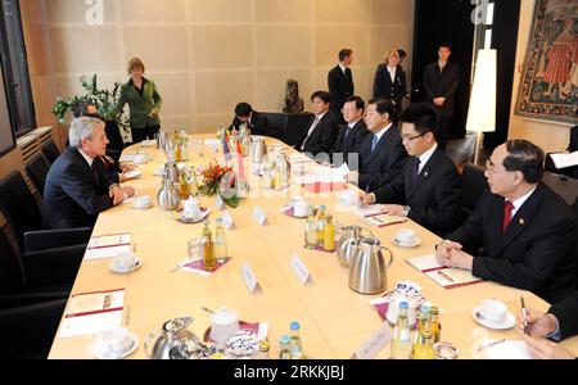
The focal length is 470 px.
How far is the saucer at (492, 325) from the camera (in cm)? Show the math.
Opposite edges: (472, 317), (515, 321)
Real span: about 14.1 cm
Span in pixels = sqrt((515 - 472)^2 + (321 - 317)^2) = 43 px
Distance from the camera = focal length * real span / span in pixels = 470 * 14.1 / 43 = 154.1 cm
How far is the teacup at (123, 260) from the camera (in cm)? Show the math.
Opposite edges: (112, 262), (138, 262)
Real span: about 11.4 cm
Span in pixels = 138 - 112 = 26 px
Distance from the camera = focal length * real span / span in pixels = 470 * 11.4 / 26 = 206.1 cm
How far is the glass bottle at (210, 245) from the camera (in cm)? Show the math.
Opposite edges: (206, 220), (210, 271)
Real span: about 21.7 cm
Span in pixels = sqrt((210 - 206)^2 + (271 - 220)^2) = 51 px
Distance from the camera = focal length * real span / span in pixels = 470 * 21.7 / 51 = 200.0 cm
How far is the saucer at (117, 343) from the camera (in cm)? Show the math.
Opposite edges: (93, 343), (138, 343)
Real span: about 13.6 cm
Span in pixels = 138 - 93 = 45 px
Distance from the camera = focal length * real span / span in pixels = 470 * 13.6 / 45 = 142.0 cm
